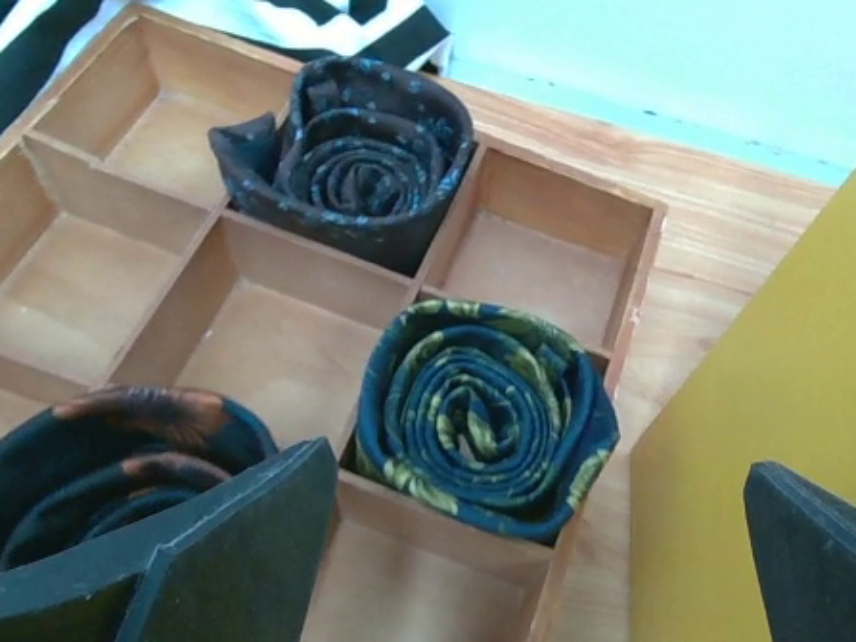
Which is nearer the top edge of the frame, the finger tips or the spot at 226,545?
the finger tips

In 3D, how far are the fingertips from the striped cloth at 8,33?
about 11.8 in

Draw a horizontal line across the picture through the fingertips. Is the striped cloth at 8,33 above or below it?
above

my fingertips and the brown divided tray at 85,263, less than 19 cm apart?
no

